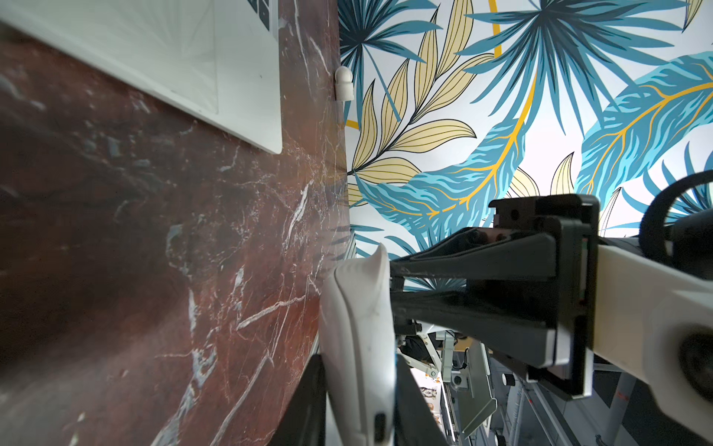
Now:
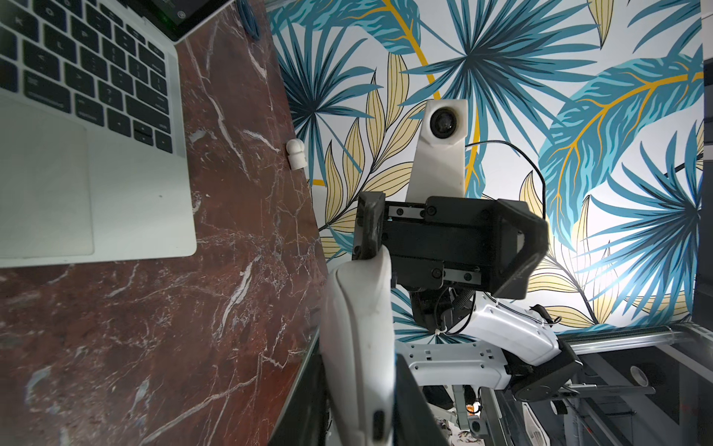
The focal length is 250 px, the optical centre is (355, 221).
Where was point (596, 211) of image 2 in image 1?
[622, 204]
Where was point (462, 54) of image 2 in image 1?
[537, 7]
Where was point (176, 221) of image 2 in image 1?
[270, 111]
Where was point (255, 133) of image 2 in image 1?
[317, 45]
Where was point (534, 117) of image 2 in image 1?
[592, 95]
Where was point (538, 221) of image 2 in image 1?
moved
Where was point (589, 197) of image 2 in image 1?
[620, 190]
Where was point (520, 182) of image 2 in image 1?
[558, 162]
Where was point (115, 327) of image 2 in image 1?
[223, 205]
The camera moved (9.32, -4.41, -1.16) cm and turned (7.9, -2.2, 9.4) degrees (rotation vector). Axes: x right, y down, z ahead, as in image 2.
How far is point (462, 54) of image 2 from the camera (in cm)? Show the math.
Same point in image 1: (537, 7)
Lens distortion: small, but non-square pixels can throw off triangulation
Depth ~ 61.9 cm
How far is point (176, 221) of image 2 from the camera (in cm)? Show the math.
Same point in image 1: (270, 111)
Lens distortion: small
Corrected for the turn = (270, 111) rotated by (-7.9, 2.2, -9.4) degrees = (271, 164)
Disparity in x = 271 - 176 = 95 px
Pixels from centre = 271 - 355 = -84 px
Depth = (focal length * move right - pixels from centre * move ahead) / disparity = (250 * 9.32 - (-84) * (-1.16)) / 95 = (2330 - 97.44) / 95 = 2232.56 / 95 = 23.5 cm
